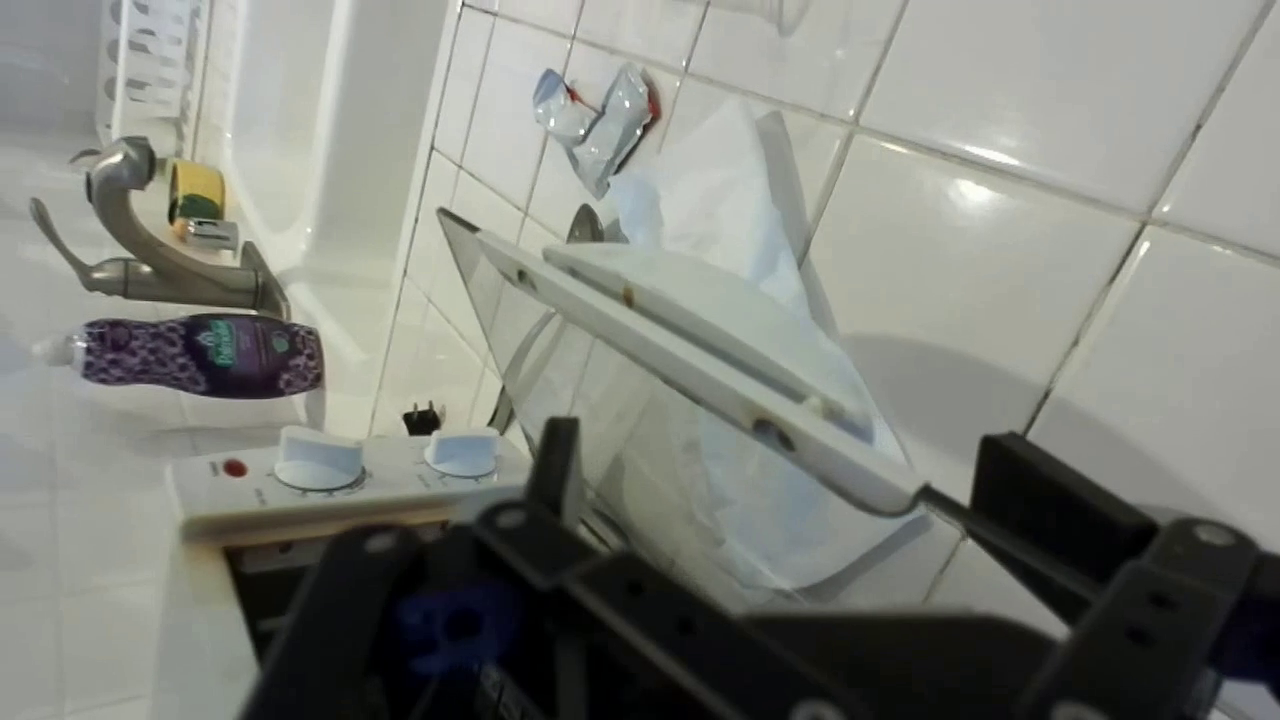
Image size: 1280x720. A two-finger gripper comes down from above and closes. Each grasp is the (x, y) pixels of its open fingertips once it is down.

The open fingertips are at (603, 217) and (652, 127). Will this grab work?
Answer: No

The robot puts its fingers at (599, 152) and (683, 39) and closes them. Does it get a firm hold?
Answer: No

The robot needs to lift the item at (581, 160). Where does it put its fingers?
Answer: [[574, 181], [652, 54]]

